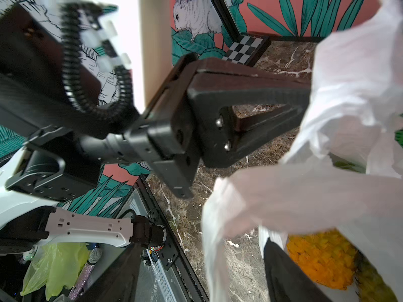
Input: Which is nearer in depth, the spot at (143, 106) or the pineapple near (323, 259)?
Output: The spot at (143, 106).
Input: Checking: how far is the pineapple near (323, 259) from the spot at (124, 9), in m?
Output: About 0.367 m.
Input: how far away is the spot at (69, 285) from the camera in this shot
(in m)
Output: About 0.686 m.
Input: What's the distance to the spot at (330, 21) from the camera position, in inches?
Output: About 18.8 in.
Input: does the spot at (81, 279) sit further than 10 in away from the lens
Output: Yes.
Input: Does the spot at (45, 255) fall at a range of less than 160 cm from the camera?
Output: Yes.
